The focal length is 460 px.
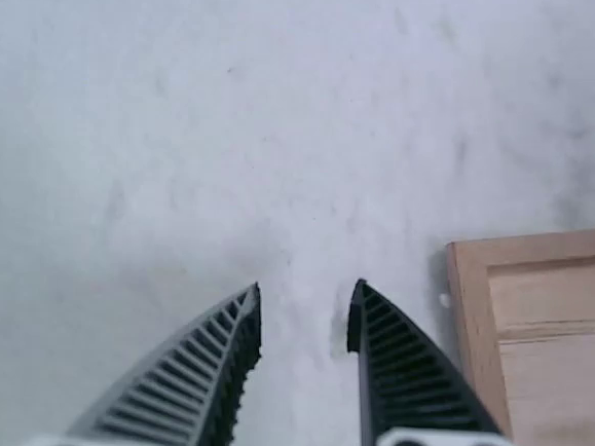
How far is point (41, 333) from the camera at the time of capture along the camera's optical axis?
0.152m

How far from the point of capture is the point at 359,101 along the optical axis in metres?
0.169

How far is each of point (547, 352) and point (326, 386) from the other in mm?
71

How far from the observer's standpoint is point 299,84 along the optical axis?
0.559ft

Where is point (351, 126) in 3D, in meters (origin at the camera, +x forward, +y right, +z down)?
(0.167, 0.020, -0.035)

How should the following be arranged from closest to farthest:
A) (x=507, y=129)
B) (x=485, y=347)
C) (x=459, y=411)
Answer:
(x=459, y=411) → (x=485, y=347) → (x=507, y=129)

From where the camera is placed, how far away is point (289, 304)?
0.154m

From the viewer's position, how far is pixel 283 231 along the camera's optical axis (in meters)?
0.159

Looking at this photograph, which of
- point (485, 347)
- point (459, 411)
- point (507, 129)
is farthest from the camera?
point (507, 129)

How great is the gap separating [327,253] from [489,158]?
0.218 feet

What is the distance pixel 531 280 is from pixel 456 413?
0.095m

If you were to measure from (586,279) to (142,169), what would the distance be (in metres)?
0.155

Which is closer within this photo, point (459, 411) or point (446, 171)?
point (459, 411)

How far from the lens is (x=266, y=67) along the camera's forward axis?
0.563 ft

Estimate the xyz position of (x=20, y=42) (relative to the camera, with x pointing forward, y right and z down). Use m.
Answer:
(0.174, -0.105, -0.068)

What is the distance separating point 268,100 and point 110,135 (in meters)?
0.058

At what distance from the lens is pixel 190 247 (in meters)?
0.158

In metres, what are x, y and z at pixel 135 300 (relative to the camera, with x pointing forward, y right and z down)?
(0.154, -0.054, 0.026)

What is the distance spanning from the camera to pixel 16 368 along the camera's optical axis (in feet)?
0.490

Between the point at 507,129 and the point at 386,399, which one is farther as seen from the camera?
the point at 507,129

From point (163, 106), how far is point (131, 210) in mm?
40

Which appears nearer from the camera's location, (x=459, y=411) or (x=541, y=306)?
(x=459, y=411)

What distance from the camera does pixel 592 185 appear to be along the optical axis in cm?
16.3
